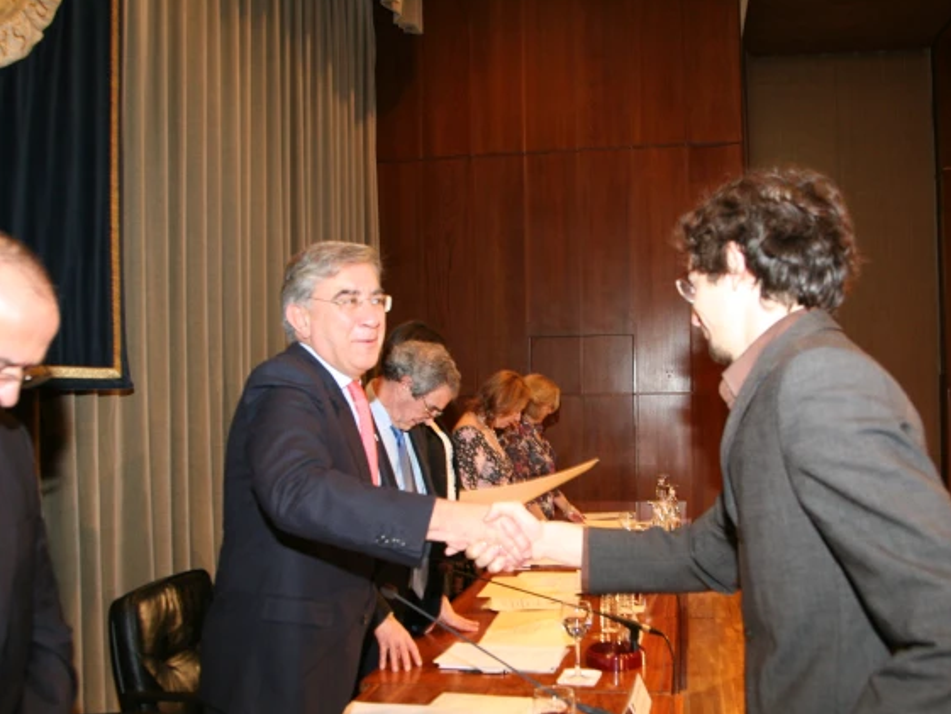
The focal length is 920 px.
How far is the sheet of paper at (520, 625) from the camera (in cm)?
267.0
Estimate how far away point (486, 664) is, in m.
2.37
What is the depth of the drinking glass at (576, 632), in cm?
222.8
